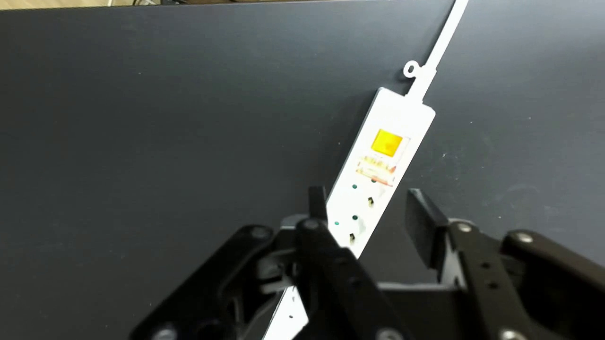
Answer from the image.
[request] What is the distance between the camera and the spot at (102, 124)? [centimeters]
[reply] It's roughly 38.3 cm from the lens.
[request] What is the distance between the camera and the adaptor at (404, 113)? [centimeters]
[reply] It's roughly 28.9 cm from the lens.
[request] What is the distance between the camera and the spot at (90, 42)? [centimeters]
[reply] It's roughly 35.8 cm from the lens.
